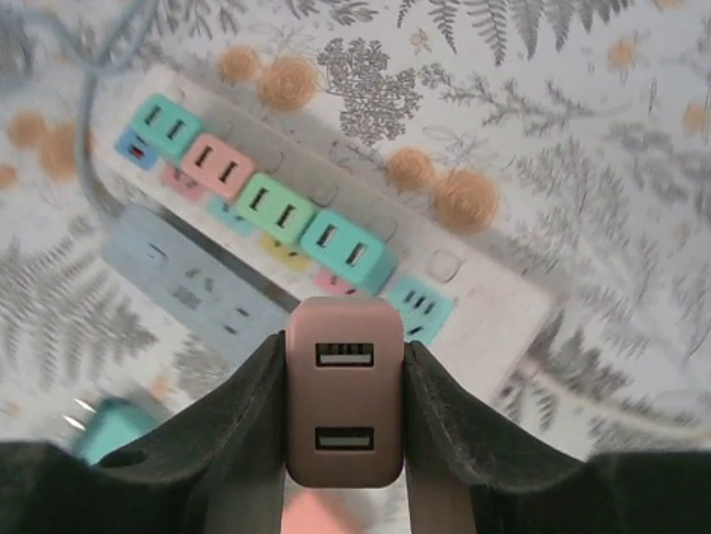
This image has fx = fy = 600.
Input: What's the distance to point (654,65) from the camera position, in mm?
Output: 356mm
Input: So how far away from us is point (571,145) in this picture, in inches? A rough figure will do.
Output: 14in
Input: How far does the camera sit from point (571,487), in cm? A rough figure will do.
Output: 3cm
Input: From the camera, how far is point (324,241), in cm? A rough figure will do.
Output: 30cm
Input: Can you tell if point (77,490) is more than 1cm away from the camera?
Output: yes
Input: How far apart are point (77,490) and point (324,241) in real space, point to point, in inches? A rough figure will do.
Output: 11in
